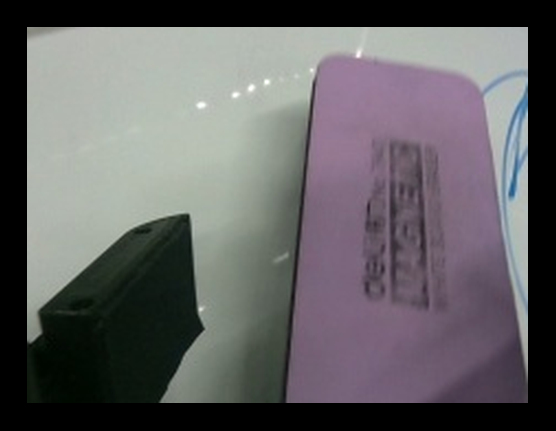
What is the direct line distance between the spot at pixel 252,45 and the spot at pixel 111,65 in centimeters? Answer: 5.0 cm
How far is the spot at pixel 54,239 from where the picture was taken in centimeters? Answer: 13.6 cm
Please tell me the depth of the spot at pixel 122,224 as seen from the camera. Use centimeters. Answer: 13.9 cm
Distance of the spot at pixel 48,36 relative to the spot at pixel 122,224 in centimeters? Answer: 8.2 cm
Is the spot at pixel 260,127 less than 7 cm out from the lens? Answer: no
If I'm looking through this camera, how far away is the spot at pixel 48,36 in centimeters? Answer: 17.6 cm
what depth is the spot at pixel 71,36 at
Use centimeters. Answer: 17.7 cm
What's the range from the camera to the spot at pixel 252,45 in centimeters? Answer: 18.2 cm
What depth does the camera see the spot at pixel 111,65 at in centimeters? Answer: 17.1 cm
